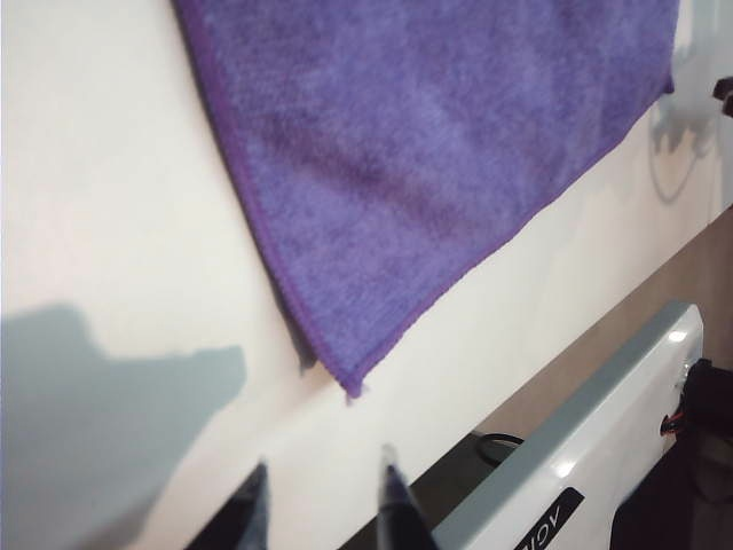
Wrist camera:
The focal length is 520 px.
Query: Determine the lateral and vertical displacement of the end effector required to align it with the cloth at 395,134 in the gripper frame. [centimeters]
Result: Right by 1.4 centimetres and up by 4.1 centimetres.
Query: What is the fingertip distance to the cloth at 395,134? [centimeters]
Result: 10.2 centimetres.
